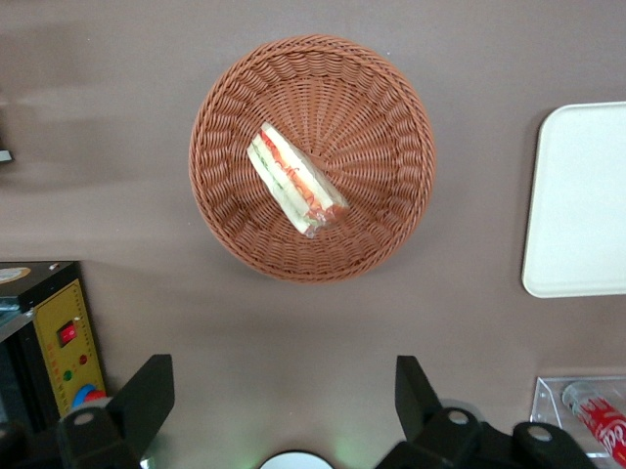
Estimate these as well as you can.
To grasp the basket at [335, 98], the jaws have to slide right.
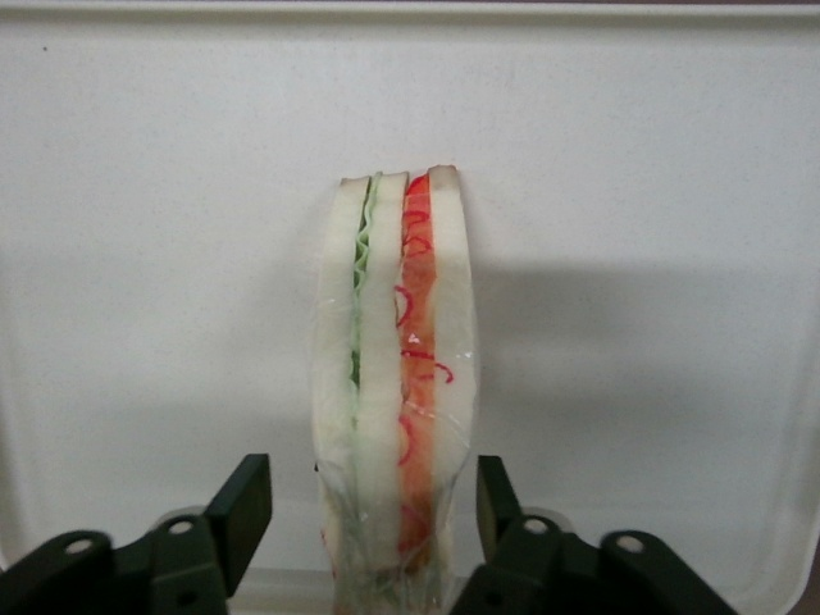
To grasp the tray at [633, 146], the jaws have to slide right.
